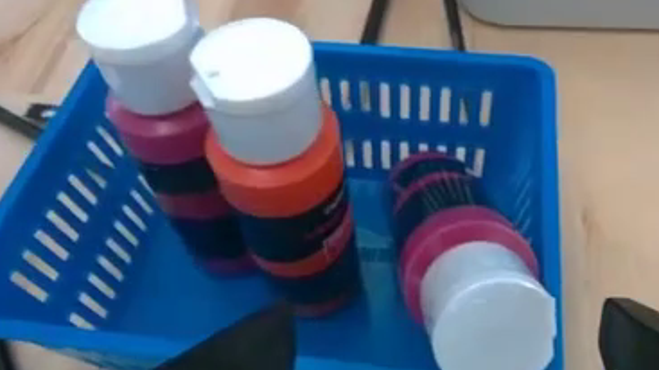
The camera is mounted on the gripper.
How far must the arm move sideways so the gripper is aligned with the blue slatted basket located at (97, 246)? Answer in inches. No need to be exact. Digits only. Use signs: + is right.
-4

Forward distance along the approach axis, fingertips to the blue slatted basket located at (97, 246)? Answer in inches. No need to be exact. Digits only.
3

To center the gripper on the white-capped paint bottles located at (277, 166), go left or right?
left

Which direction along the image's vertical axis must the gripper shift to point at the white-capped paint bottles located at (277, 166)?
up

